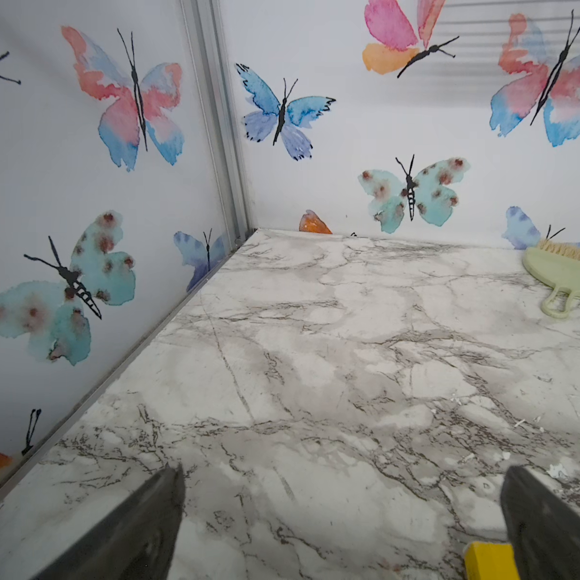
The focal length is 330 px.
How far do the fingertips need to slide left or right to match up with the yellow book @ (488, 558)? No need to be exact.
Right: 78 mm

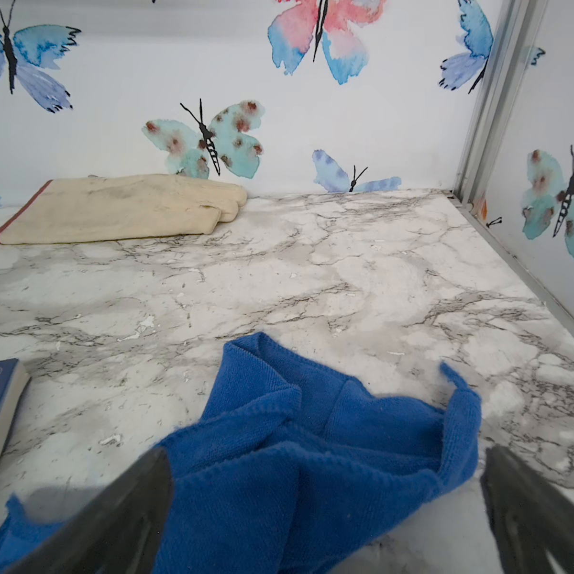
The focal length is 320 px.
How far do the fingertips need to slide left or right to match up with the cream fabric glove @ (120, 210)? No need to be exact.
Left: 225 mm

